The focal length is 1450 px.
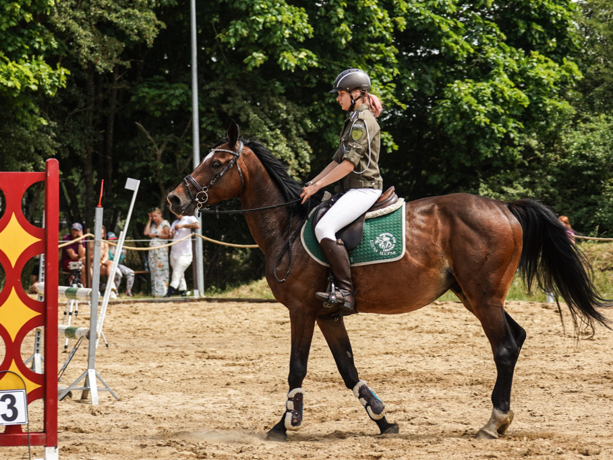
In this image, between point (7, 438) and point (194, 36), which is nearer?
point (7, 438)

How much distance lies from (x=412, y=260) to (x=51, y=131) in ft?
85.8

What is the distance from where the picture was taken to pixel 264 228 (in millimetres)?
12092

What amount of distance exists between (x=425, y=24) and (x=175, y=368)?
24.0 metres

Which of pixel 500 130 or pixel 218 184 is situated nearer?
pixel 218 184

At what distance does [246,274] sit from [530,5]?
11.8m

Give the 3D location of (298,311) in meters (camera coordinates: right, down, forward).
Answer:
(-0.06, 0.64, 11.42)

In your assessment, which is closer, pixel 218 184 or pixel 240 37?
pixel 218 184

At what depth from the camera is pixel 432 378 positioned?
15.3 meters

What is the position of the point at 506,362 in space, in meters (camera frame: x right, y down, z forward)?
(1.52, 1.01, 11.09)

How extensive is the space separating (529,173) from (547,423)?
3286 centimetres

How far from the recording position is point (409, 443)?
34.6ft

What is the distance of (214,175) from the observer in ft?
39.0

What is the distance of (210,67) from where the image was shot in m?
40.3

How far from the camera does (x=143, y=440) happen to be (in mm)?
10861

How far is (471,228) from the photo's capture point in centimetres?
1136

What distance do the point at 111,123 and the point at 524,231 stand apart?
1204 inches

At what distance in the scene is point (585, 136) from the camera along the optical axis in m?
41.5

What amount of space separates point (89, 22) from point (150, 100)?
3.88m

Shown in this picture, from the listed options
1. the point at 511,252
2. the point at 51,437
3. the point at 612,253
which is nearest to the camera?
the point at 51,437

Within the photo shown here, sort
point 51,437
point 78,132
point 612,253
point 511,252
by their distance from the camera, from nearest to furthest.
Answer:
point 51,437
point 511,252
point 612,253
point 78,132

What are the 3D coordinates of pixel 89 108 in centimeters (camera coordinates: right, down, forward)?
(-597, -333, 3997)

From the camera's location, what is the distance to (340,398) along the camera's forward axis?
544 inches
